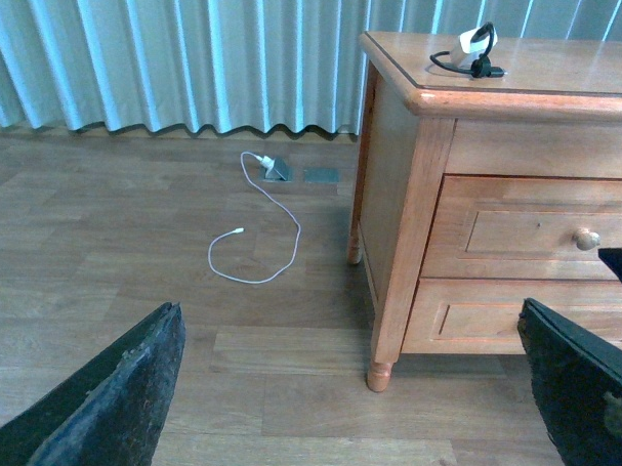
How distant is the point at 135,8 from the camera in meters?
1.435

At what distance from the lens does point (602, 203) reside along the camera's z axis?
0.484 m

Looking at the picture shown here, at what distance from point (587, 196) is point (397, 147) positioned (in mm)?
228

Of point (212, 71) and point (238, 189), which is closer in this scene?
point (238, 189)

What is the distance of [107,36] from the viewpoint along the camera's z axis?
149.4cm

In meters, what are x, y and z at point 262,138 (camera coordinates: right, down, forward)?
(-0.208, -0.406, 1.766)

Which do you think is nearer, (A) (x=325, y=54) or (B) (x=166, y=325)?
(B) (x=166, y=325)

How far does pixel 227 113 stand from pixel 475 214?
1410 millimetres

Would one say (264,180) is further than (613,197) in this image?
Yes

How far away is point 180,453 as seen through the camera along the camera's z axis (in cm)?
60.5

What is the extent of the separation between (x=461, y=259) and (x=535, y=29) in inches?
51.43

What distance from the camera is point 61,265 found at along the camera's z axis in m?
0.979

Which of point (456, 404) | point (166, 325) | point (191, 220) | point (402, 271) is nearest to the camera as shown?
point (166, 325)

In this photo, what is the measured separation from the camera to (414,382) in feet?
2.366

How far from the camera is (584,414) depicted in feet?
0.255

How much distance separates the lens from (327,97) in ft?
5.545

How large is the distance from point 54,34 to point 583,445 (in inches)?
74.81

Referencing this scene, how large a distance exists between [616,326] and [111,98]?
5.762 feet

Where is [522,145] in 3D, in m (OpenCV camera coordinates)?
(0.227, -0.093, 0.440)

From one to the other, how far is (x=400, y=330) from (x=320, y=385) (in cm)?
20.5

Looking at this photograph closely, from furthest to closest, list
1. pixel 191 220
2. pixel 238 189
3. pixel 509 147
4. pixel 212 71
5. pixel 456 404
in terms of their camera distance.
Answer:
pixel 212 71 → pixel 238 189 → pixel 191 220 → pixel 456 404 → pixel 509 147

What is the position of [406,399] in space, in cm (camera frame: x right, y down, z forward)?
(16.2, 28.4, 69.1)

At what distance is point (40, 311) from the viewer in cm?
85.0
